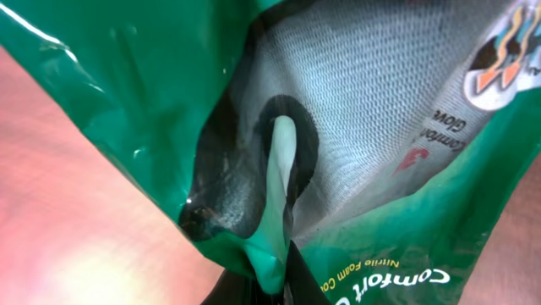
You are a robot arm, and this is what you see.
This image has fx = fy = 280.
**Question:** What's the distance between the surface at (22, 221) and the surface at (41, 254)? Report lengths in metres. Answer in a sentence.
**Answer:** The straight-line distance between the surface at (22, 221) and the surface at (41, 254) is 0.031 meters.

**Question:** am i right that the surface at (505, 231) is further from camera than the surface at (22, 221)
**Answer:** no

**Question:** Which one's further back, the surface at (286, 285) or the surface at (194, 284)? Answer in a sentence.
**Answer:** Between the surface at (194, 284) and the surface at (286, 285), the one that lies farther from the camera is the surface at (194, 284).

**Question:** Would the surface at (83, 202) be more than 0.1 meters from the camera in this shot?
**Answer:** yes

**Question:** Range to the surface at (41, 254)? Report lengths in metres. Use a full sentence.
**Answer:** The distance between the camera and the surface at (41, 254) comes out to 0.209 meters.

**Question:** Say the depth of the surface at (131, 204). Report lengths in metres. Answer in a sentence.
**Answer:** The z-distance from the camera to the surface at (131, 204) is 0.201 meters.

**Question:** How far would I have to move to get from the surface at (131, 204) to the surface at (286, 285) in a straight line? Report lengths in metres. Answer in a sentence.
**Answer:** A string stretched from the surface at (131, 204) to the surface at (286, 285) would measure 0.170 meters.

